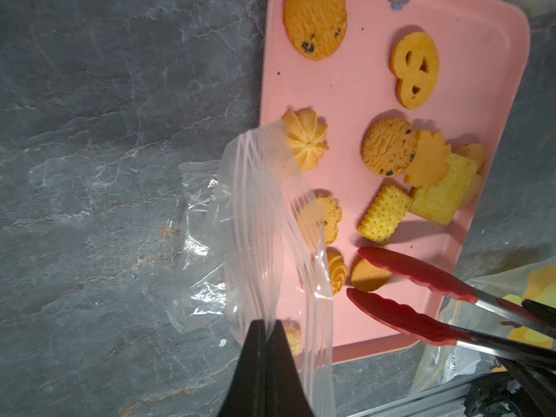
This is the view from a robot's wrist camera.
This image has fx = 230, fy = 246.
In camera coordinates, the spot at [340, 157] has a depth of 185 mm.
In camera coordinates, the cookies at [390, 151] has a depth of 182 mm.
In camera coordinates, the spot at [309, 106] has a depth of 164 mm.
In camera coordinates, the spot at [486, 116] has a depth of 219 mm.
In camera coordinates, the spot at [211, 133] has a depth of 151 mm.
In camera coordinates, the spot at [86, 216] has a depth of 142 mm.
